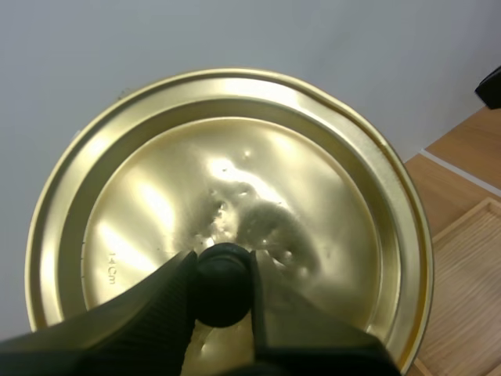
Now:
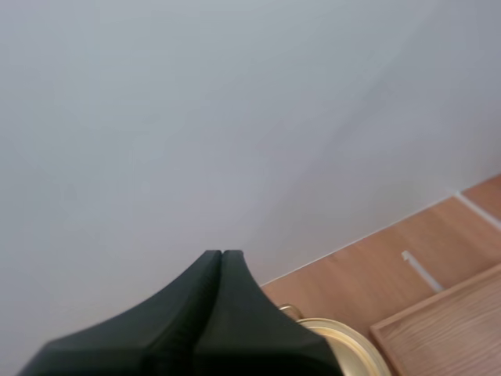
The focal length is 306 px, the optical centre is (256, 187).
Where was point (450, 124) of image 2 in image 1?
[403, 82]
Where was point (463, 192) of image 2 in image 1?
[427, 148]
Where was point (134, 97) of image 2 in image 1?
[65, 101]
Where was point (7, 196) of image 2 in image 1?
out of view
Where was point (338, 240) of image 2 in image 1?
hidden
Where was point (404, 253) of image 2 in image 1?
hidden
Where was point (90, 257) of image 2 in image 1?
hidden
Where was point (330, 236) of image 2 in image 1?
hidden
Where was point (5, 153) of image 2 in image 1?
out of view
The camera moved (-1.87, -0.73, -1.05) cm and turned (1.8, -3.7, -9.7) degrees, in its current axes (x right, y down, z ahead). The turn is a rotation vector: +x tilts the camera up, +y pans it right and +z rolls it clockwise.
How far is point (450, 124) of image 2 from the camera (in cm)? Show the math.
Same point in image 1: (403, 82)
Lens distortion: small
Without the rotation = (403, 82) rotated by (-1.8, 3.7, 9.7) degrees = (442, 118)
Parallax in x = 442 − 450 = -8 px, too small to triangulate
Depth by eye ≈ 46.2 cm
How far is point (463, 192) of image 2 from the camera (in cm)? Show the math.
Same point in image 1: (427, 148)
Lens distortion: small
Without the rotation = (427, 148) rotated by (-1.8, 3.7, 9.7) degrees = (457, 188)
Parallax in x = 457 − 463 = -6 px, too small to triangulate
Depth by eye ≈ 58.5 cm
